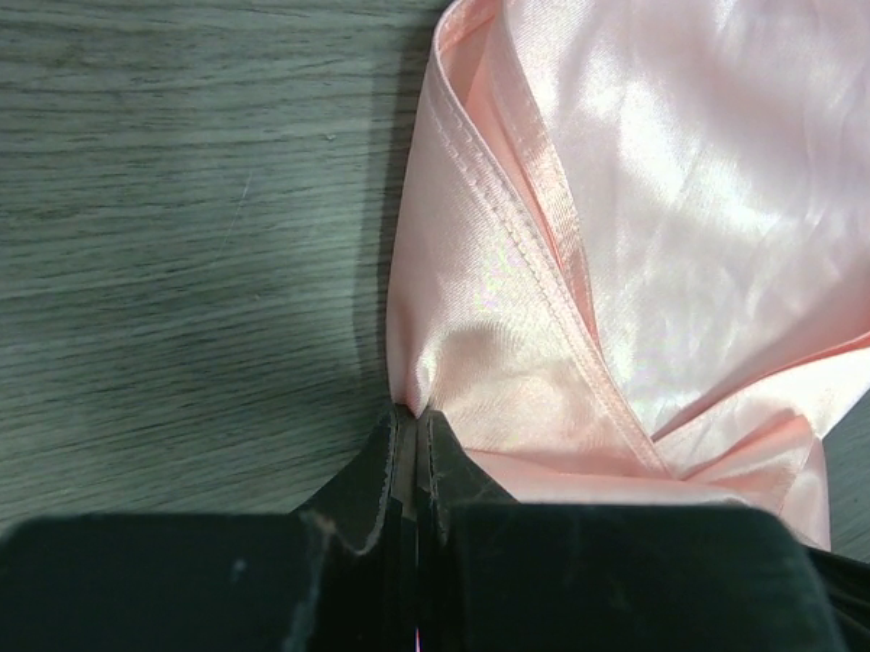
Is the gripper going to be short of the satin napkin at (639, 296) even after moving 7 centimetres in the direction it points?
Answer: Nope
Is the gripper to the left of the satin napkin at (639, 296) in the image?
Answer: Yep
